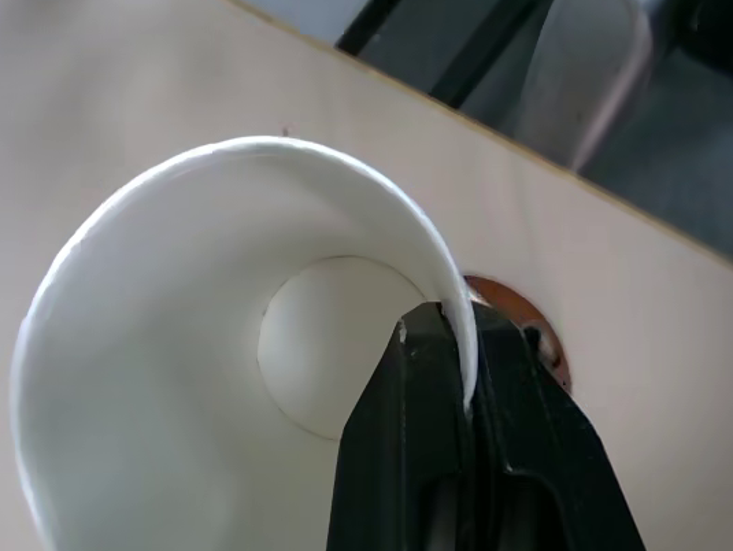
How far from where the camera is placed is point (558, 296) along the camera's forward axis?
0.246 metres

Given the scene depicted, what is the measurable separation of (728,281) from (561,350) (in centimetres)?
7.7

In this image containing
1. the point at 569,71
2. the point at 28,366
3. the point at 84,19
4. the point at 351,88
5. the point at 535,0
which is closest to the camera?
the point at 28,366

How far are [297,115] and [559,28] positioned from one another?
0.919 feet

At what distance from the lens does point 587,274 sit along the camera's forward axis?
24.4 centimetres

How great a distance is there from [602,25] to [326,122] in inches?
11.08

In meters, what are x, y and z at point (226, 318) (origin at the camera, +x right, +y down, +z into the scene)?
(-0.032, 0.010, 0.127)

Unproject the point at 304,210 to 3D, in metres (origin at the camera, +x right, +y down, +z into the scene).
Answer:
(-0.012, -0.012, 0.104)

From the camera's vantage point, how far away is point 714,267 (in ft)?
0.749

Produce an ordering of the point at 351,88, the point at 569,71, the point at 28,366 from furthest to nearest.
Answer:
the point at 569,71 > the point at 351,88 > the point at 28,366

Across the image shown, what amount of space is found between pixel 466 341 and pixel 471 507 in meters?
0.020

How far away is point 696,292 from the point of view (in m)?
0.228

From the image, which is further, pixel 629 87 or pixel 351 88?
pixel 629 87

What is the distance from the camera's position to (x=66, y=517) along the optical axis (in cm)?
7.6

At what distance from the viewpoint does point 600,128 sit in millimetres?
521

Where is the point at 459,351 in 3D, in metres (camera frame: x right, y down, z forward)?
(0.012, 0.010, 0.071)

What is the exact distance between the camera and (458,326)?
0.239 feet

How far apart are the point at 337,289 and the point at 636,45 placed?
0.430 metres

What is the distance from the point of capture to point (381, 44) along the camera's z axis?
38.67 inches

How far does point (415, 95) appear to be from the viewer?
0.293m

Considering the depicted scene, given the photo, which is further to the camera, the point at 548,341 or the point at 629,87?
the point at 629,87

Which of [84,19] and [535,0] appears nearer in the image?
[84,19]
